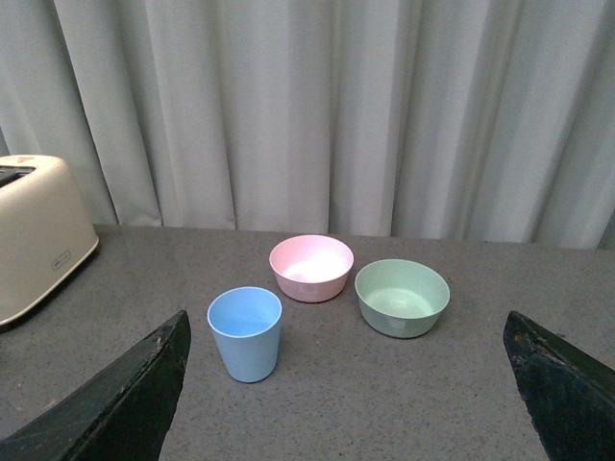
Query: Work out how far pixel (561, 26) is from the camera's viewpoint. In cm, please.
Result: ~52.0 cm
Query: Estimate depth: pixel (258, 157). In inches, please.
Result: ~25.3 in
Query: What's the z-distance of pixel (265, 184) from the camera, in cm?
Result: ~66.7 cm
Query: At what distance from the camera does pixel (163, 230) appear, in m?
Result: ~0.703 m
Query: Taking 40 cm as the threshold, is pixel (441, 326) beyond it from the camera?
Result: yes
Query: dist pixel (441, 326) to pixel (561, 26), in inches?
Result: ~17.4 in
